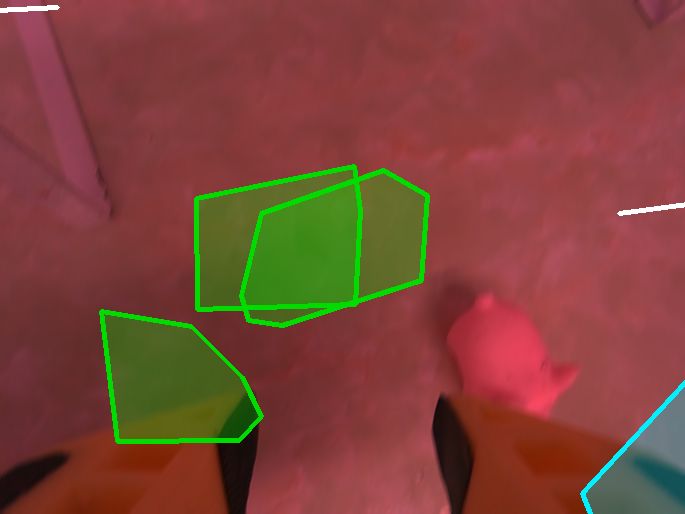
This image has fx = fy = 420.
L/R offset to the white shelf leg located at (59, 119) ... left 11.3 cm
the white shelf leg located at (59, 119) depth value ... 16.2 cm
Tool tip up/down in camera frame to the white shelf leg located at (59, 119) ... up
